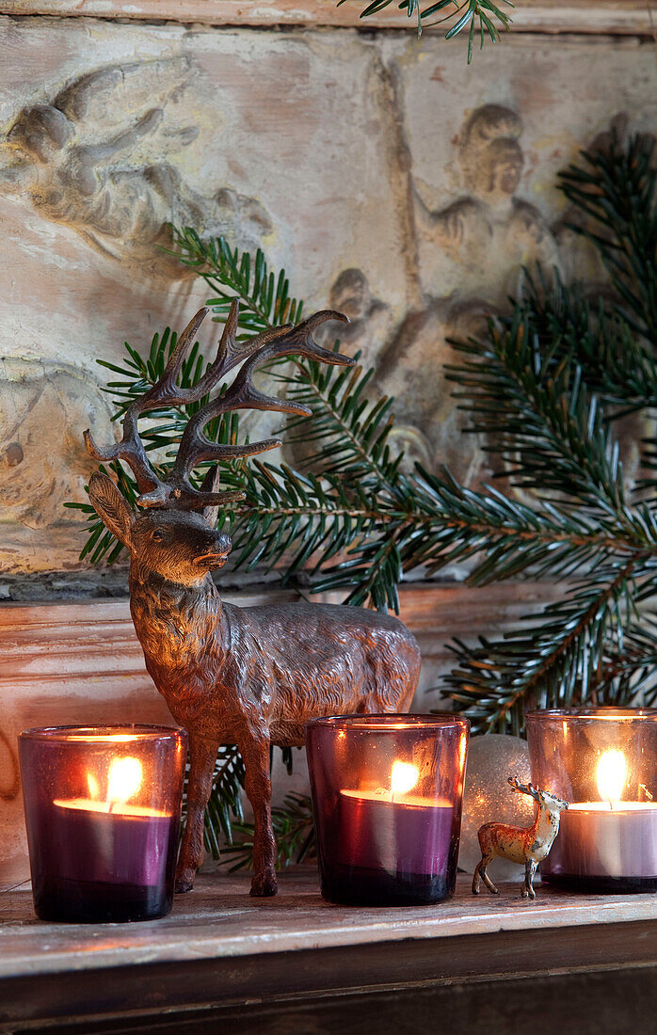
Q: Guess the length of the reindeer antler seen at (x=215, y=407). Use cm. Leave out the unit.
A: 10
Q: Can you tell whether the purple glass votive holder seen at (x=387, y=805) is broader than 10 cm?
A: No
Q: Need the glittery silver ornament seen at (x=493, y=797)'s length. Use cm. Leave out the unit.
A: 6
Q: need width of the glass tealight holder seen at (x=102, y=819)
Use cm. Leave out the unit.
A: 5
